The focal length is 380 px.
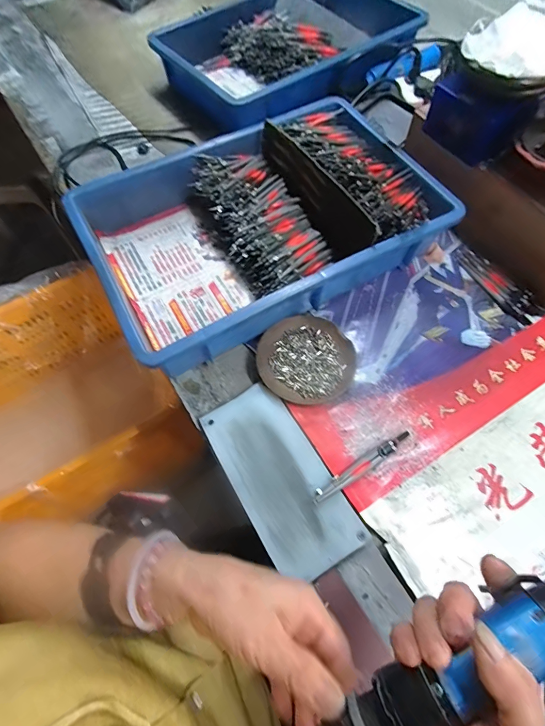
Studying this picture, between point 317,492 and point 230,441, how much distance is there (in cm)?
10.7

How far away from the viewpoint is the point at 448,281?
523 mm

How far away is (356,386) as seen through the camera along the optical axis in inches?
17.59

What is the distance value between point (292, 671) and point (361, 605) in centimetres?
14.9

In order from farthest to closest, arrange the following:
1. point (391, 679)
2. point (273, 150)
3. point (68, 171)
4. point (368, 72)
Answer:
point (368, 72) > point (68, 171) > point (273, 150) > point (391, 679)

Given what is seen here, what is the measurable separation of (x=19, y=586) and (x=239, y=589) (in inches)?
7.56

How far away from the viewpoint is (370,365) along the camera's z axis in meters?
0.460

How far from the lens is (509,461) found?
41.4cm

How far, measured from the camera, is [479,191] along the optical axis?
51.9 centimetres

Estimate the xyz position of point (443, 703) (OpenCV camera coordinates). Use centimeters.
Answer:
(9.4, 18.7, 20.8)

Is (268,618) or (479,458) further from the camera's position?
(479,458)

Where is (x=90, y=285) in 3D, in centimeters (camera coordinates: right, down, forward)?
(-35.0, -14.8, 72.8)

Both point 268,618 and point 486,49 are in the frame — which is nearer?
point 268,618

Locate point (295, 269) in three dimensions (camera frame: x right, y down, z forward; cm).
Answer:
(2.9, -11.6, 47.4)

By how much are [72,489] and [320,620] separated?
48.1 centimetres

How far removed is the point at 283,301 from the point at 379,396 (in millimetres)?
157

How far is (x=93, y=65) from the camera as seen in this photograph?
789 millimetres

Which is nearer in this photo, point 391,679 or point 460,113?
point 391,679

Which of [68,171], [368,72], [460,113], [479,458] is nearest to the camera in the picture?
[479,458]

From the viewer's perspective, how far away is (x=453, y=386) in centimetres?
45.4

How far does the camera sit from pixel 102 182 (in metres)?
0.502

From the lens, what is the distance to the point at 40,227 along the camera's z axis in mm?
1404

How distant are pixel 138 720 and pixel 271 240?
0.461 meters
